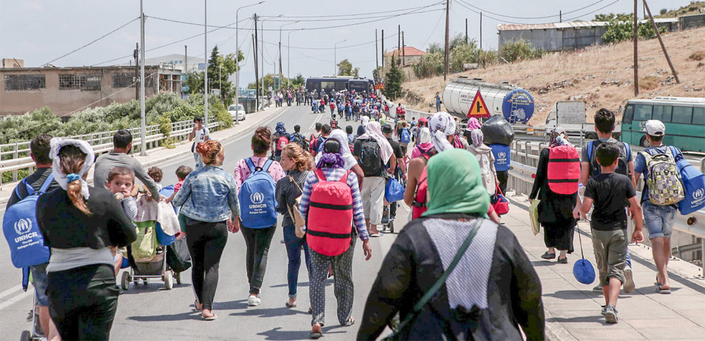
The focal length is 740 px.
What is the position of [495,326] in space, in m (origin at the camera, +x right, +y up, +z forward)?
(0.58, -0.63, 2.97)

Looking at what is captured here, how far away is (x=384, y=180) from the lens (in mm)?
11555

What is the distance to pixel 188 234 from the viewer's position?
23.3 feet

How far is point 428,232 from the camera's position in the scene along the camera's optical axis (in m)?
2.94

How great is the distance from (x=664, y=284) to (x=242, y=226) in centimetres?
446

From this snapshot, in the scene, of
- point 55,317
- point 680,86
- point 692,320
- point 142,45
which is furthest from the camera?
point 680,86

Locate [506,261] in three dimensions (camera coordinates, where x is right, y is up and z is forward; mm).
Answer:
(624, -369, 2992)

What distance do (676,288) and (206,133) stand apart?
408 inches

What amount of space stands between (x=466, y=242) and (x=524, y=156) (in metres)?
15.9

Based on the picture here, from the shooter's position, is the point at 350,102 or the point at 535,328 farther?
the point at 350,102

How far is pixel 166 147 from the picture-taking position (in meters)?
37.2

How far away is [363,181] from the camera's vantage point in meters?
11.5

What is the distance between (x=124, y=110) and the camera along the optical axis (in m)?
58.2

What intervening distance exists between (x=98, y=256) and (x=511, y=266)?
8.69 feet

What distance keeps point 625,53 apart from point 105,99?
5135 centimetres

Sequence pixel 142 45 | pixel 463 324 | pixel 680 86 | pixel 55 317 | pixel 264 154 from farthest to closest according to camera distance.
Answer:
pixel 680 86, pixel 142 45, pixel 264 154, pixel 55 317, pixel 463 324

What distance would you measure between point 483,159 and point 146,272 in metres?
4.22

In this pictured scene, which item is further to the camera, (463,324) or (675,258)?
(675,258)

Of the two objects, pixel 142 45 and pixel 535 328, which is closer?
pixel 535 328

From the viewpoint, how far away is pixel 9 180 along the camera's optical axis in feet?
75.4

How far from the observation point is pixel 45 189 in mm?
5891

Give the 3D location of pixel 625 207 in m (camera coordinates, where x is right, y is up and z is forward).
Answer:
(2.55, -0.34, 6.90)

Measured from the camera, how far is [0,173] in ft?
69.8
